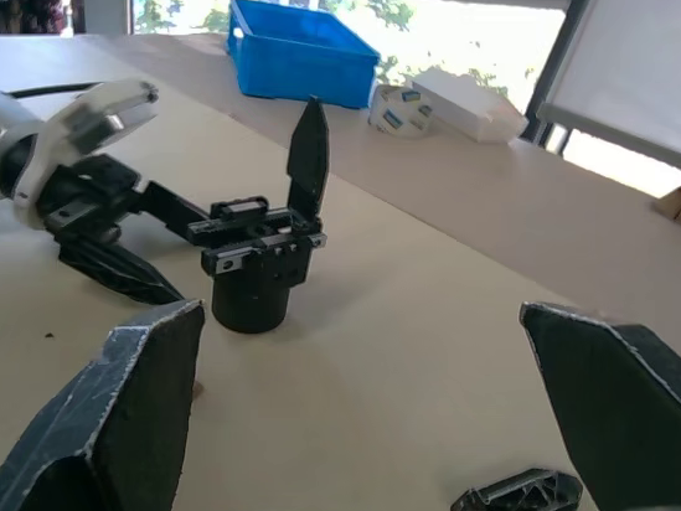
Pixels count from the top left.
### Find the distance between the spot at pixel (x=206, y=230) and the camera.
26.0 centimeters.

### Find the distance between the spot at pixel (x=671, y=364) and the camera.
6.9 centimeters.

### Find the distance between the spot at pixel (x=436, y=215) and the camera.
44.0 centimeters.

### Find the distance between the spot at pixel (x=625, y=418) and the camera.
7.2 centimeters.

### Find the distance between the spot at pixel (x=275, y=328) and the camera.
28.5 centimeters.

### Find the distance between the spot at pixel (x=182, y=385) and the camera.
8.9 centimeters.

